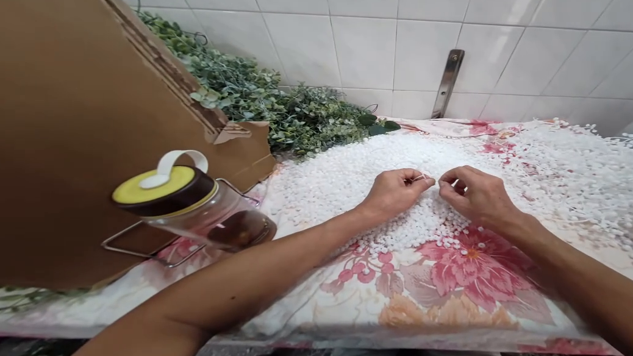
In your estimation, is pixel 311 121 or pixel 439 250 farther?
pixel 311 121

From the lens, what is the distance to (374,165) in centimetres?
39.3

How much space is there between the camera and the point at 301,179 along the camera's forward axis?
435mm

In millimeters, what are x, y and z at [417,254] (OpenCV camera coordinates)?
(147, 154, 277)

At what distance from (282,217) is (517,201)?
1.437 ft

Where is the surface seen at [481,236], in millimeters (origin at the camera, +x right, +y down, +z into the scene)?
(260, 131, 263)

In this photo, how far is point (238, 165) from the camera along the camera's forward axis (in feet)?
1.377

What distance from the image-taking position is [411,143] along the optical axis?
42.2 centimetres

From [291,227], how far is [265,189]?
129 mm

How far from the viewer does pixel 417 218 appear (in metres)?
0.303

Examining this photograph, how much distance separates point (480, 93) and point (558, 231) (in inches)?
19.63

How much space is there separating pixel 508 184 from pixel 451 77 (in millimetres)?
399

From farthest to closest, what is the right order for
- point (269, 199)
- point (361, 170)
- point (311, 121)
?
point (311, 121)
point (269, 199)
point (361, 170)

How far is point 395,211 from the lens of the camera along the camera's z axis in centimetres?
25.2

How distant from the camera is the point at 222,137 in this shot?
0.366m

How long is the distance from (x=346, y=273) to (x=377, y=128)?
1.358 ft

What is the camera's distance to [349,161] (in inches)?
16.52

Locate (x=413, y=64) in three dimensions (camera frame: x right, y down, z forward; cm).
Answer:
(23.3, -38.6, 42.2)

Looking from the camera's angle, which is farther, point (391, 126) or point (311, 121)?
point (311, 121)

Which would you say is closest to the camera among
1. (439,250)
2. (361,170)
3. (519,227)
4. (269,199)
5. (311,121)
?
(519,227)

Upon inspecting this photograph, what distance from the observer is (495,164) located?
339mm

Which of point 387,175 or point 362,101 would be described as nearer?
point 387,175

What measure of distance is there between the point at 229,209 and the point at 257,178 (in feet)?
0.587
